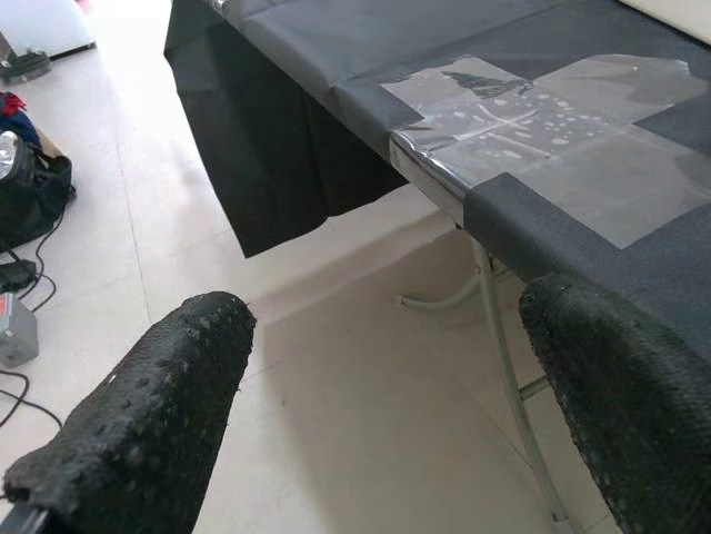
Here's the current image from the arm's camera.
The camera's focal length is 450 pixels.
The direct distance between the surface at (596, 48) and the surface at (439, 52) works out to eight centimetres.
In this image, the depth of the surface at (193, 438) is roughly seven centimetres.
The surface at (394, 480) and the surface at (183, 385) sit about eighty-one centimetres from each other.
Looking at the surface at (183, 385) and the surface at (567, 189), the camera sits closer to the surface at (183, 385).
For the surface at (394, 480) versus the surface at (596, 48), closer to the camera is the surface at (596, 48).
The photo places the surface at (439, 52) at a depth of twenty-six centimetres.
The surface at (484, 130) appears at a camera distance of twenty centimetres.
Measured in 3D, the distance from the surface at (567, 189) to the surface at (193, 438) is fifteen centimetres.
